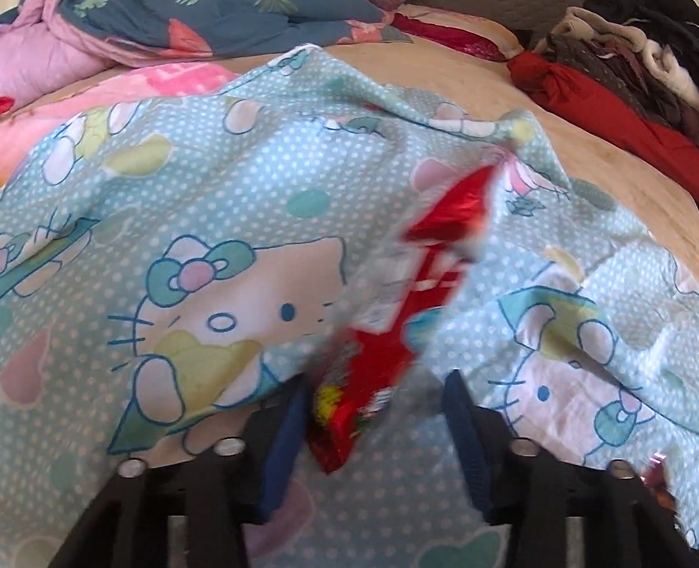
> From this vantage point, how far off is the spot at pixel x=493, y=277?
About 12.8 centimetres.
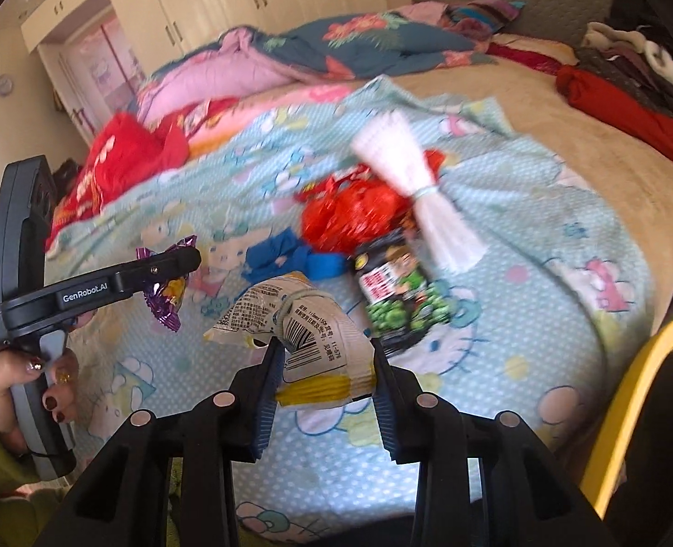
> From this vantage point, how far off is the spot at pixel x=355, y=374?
About 9.1 centimetres.
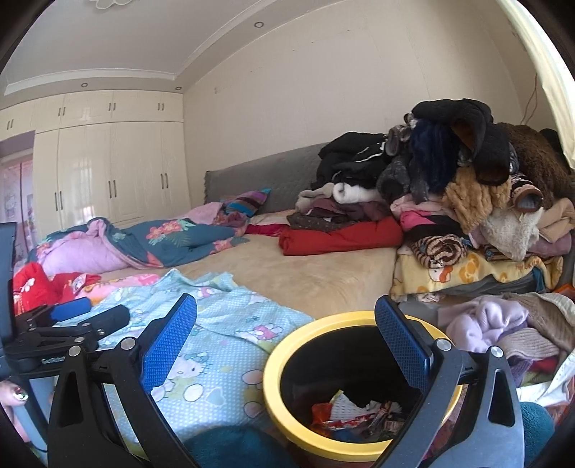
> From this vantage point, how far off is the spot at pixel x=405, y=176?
About 76.0 centimetres.
